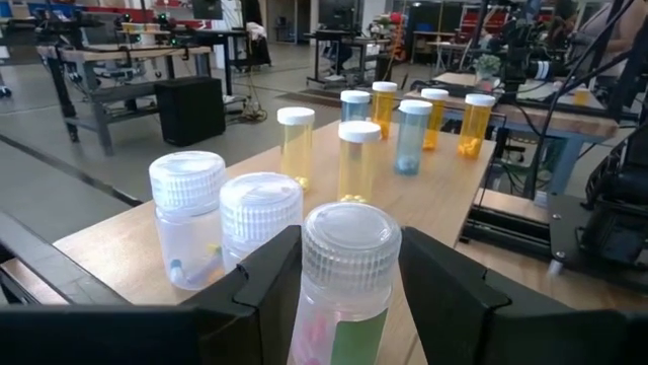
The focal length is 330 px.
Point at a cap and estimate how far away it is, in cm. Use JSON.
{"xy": [351, 237], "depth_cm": 10.1}
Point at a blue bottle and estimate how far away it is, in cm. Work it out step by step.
Location: (415, 110)
Opposite edges: (410, 174), (416, 100)
Apparent size = √((416 - 410)² + (174 - 100)²) = 74 px
Physical size ≈ 6.3 cm
Distance from the camera = focal length · physical size / apparent size = 330 · 6.3 / 74 = 28.1 cm
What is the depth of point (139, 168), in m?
2.496
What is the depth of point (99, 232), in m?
0.193
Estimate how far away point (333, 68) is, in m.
5.194
